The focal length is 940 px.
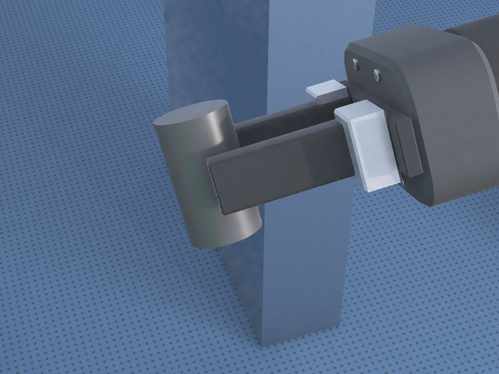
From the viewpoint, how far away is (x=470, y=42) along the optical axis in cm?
33.7

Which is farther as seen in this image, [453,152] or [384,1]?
[384,1]

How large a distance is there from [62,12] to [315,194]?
1.428m

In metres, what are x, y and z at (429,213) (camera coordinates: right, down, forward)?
(0.417, 0.062, 2.179)

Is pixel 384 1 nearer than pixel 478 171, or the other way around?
pixel 478 171

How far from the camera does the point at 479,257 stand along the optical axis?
6.824ft

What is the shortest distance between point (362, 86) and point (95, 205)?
6.064 feet

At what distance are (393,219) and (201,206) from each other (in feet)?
6.029

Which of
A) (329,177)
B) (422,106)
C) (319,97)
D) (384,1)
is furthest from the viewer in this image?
(384,1)

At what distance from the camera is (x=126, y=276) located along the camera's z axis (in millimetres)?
2033

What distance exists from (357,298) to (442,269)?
0.209m

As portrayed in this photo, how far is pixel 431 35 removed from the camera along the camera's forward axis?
363 millimetres

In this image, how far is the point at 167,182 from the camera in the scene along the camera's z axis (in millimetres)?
2252

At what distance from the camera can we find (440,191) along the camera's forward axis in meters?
0.340

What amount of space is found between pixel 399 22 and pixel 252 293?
1212mm

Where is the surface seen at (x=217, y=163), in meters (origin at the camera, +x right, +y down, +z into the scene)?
(-0.012, -0.009, 0.344)

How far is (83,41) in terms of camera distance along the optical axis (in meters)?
2.680

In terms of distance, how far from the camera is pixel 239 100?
1.616 m

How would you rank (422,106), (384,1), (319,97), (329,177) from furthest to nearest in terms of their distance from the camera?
(384,1) → (319,97) → (329,177) → (422,106)

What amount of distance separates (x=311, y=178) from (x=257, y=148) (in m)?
0.023

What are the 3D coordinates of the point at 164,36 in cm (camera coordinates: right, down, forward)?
(-24.4, -43.2, 270.2)

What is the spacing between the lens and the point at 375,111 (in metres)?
0.337
